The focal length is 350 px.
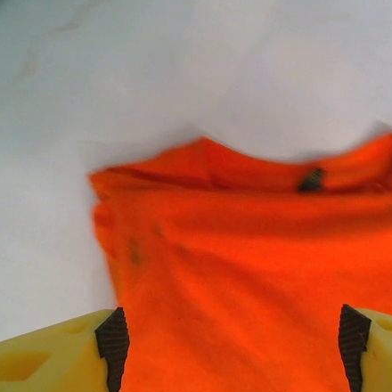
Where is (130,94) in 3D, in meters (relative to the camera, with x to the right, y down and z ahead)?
(-0.039, -0.062, 0.216)

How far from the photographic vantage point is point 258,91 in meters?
0.230

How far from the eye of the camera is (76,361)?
2.70 inches

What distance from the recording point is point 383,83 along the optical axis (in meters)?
0.246

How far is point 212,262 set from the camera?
19.2 centimetres

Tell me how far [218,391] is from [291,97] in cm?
18.4

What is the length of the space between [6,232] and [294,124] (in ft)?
0.605

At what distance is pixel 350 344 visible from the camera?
0.083 meters

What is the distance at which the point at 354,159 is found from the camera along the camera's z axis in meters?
0.229

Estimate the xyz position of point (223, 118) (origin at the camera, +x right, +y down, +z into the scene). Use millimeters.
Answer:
(18, -50, 223)

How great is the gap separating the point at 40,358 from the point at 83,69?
0.590 feet

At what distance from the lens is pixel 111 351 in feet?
0.280

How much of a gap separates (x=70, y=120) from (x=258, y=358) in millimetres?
171

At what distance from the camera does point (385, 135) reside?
238 mm

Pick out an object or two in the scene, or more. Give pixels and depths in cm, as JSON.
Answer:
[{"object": "orange t-shirt", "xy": [297, 251], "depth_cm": 19.5}]

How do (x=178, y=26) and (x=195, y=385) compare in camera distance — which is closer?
(x=195, y=385)

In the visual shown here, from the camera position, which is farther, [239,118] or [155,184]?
[239,118]

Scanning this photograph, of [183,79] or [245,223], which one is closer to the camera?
[245,223]
